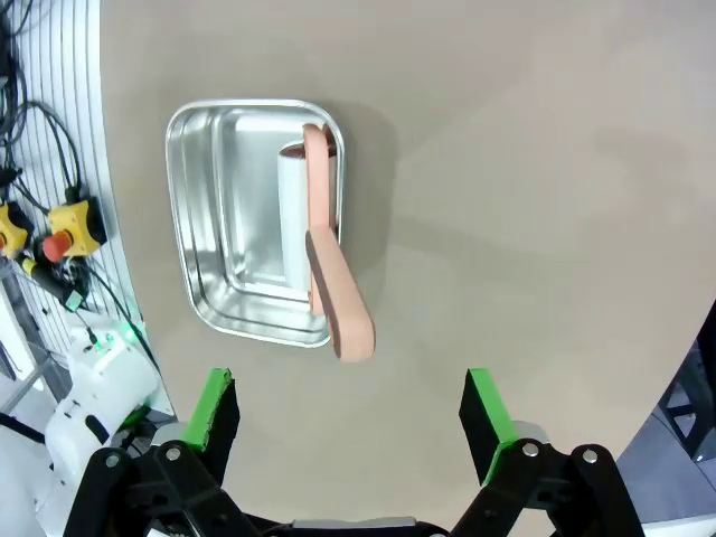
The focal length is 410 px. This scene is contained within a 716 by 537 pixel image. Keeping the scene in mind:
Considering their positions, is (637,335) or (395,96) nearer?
(395,96)

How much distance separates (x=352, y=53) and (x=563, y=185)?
177 millimetres

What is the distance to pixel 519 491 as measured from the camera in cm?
8.0

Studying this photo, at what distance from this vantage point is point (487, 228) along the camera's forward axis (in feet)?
0.975

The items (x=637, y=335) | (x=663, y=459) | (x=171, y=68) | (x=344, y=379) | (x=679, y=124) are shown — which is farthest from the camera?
(x=663, y=459)

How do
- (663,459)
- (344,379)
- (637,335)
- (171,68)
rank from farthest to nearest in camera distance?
(663,459), (344,379), (637,335), (171,68)

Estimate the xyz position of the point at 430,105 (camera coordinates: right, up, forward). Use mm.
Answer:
(49, 117, 261)

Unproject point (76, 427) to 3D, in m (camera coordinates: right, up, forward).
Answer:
(-0.454, -0.245, 0.510)

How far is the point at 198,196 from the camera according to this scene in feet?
0.965

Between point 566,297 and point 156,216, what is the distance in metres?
0.374

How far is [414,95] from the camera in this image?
0.259 m

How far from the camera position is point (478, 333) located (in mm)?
345

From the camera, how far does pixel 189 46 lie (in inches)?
10.41

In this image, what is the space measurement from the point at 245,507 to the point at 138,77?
671 mm

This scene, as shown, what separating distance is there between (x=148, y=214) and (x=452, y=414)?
0.364 meters

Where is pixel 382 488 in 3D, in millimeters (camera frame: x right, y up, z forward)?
(31, -287, 497)

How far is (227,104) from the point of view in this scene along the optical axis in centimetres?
22.9

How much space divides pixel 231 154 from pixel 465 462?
0.416m

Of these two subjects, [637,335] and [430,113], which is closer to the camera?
[430,113]

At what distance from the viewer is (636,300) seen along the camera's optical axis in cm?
29.8

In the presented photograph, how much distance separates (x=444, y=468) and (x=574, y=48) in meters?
0.456

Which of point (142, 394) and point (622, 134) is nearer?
point (622, 134)

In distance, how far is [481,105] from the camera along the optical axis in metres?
0.254
